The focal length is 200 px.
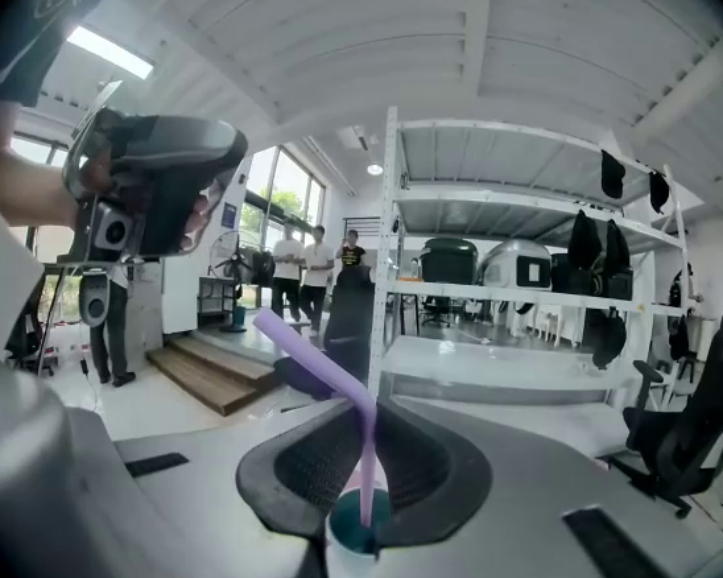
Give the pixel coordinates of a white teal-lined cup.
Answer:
(348, 570)

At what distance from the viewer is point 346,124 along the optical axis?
1.65 meters

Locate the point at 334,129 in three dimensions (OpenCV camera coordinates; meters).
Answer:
(-0.297, -1.603, 1.723)

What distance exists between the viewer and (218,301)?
2.87 m

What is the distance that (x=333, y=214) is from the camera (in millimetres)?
6132

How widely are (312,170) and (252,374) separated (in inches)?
225.27

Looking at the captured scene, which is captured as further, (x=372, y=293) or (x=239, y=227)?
(x=239, y=227)

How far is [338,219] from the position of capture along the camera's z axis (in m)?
6.17

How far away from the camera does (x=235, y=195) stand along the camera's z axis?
3165 millimetres

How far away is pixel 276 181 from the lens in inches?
170.46

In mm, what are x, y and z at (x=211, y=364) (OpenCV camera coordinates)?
(-1459, 711, 1625)

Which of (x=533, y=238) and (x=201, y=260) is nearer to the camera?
(x=533, y=238)

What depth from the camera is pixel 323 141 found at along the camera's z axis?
14.593ft

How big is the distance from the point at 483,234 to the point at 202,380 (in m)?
2.56

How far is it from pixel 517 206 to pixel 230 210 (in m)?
4.00

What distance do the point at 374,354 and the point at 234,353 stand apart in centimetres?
181.1

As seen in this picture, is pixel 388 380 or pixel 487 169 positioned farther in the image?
pixel 388 380

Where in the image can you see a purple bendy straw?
(310, 359)

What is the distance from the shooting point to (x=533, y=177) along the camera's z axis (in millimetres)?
998
